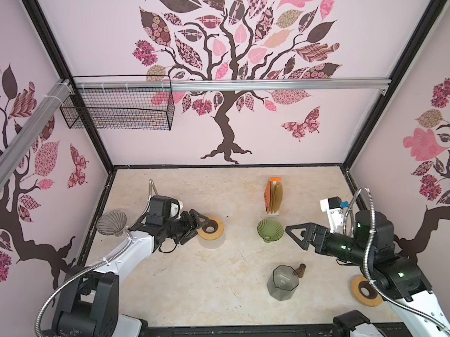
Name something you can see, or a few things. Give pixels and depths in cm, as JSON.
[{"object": "brown paper filter stack holder", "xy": [274, 189], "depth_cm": 104.5}, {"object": "grey ribbed glass dripper", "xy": [110, 223], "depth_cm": 96.8}, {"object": "grey glass server with knob", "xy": [283, 282], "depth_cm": 92.0}]
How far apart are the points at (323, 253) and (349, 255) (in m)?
0.06
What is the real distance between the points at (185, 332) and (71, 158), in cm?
74.9
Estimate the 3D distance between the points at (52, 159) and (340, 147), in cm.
124.1
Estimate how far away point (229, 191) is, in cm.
113.7
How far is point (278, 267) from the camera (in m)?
0.81
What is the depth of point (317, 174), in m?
1.21
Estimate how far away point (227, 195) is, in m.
1.12
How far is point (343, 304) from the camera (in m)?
0.83
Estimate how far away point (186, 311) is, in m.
0.82
